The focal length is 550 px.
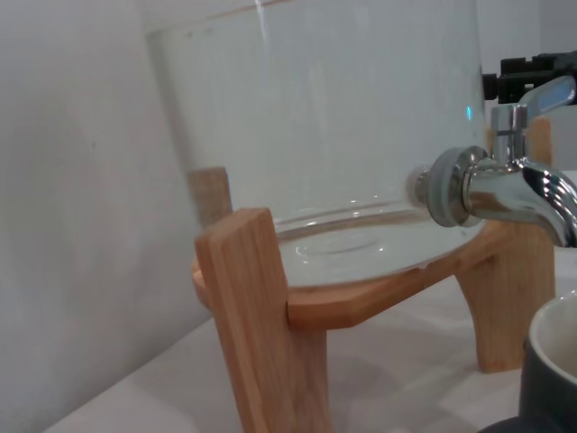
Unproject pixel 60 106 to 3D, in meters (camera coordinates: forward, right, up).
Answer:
(0.356, -0.142, 0.072)

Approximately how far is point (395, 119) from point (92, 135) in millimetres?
231

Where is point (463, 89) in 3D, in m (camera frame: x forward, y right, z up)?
(0.233, 0.076, 0.054)

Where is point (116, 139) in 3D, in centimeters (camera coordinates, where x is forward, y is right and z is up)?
(38.9, -11.7, 5.6)

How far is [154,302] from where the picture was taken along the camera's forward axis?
1.381 feet

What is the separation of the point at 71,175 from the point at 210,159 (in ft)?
0.54

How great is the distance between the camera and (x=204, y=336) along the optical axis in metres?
0.43

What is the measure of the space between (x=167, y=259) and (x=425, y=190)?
0.26 meters

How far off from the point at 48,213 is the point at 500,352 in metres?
0.29

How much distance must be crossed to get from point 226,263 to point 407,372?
0.19 meters

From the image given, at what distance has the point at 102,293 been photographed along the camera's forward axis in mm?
387

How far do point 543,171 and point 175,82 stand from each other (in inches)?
5.90

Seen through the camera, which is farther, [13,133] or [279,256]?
[13,133]

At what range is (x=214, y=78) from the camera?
222 mm

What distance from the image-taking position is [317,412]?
0.812ft

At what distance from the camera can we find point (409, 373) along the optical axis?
33.6 centimetres

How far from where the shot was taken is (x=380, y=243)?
0.26 meters

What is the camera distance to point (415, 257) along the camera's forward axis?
0.23m

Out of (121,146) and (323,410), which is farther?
(121,146)

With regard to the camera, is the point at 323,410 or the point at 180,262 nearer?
the point at 323,410

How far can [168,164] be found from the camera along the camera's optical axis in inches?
16.70
